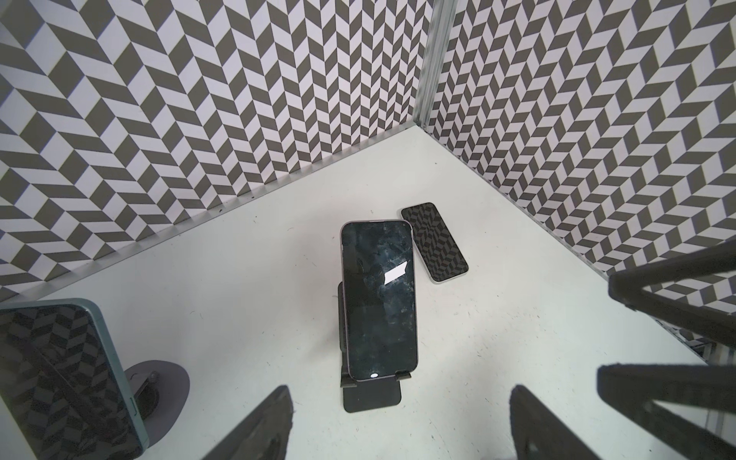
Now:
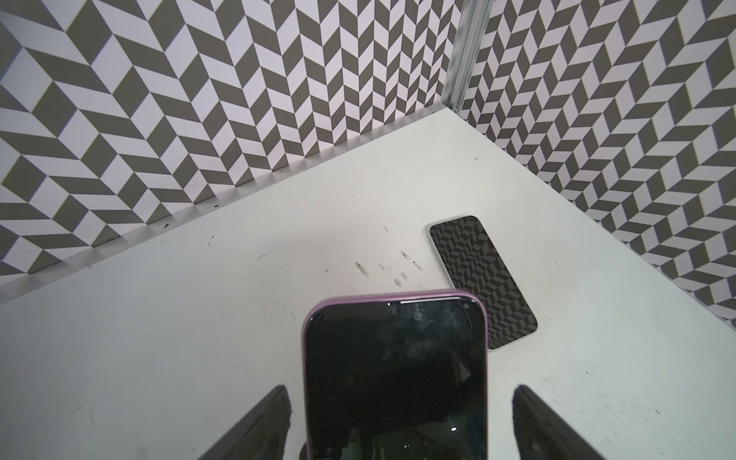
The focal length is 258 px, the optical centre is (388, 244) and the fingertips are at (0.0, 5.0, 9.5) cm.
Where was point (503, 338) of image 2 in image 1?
[446, 276]
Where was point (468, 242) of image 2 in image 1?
[426, 219]
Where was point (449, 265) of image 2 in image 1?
[414, 233]
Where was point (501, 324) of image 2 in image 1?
[446, 268]
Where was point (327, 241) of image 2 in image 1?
[332, 219]
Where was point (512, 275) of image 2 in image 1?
[452, 236]
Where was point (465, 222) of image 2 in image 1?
[426, 206]
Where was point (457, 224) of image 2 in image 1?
[421, 207]
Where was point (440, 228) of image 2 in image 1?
[408, 210]
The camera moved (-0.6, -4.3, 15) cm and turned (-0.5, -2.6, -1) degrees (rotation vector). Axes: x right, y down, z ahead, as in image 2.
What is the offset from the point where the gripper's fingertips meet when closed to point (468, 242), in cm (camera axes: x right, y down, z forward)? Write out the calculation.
In image 1: (426, 219)
Lens distortion: small
Without the rotation = (426, 219) rotated by (0.5, 2.6, 1) degrees = (439, 217)
Disparity in x = 439 - 468 = -29 px
Pixels from centre = 439 - 388 = 51 px
Depth = (focal length * move right - pixels from centre * move ahead) / disparity = (258 * (-0.6) - 51 * 15) / (-29) = (-154.8 - 765) / (-29) = -919.8 / (-29) = 31.7 cm
Right of the camera = (x - centre x) * depth / focal length = (468 - 388) * 31.7 / 258 = 9.8 cm
Down from the camera = (y - centre y) * depth / focal length = (242 - 244) * 31.7 / 258 = -0.2 cm
Offset = (right, down, depth) - fingertips = (9.8, -0.2, 31.7) - (0.0, 5.0, 9.5) = (9.8, -5.2, 22.2) cm
Between the fingers? no
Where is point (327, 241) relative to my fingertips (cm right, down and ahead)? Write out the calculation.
In image 1: (332, 219)
Lens distortion: small, but non-square pixels can throw off triangulation
Depth ≈ 30.5 cm
Right of the camera = (x - centre x) * depth / focal length = (327 - 388) * 30.5 / 258 = -7.2 cm
Down from the camera = (y - centre y) * depth / focal length = (241 - 244) * 30.5 / 258 = -0.4 cm
Offset = (right, down, depth) - fingertips = (-7.2, -0.4, 30.5) - (0.0, 5.0, 9.5) = (-7.2, -5.4, 21.0) cm
Between the fingers? no
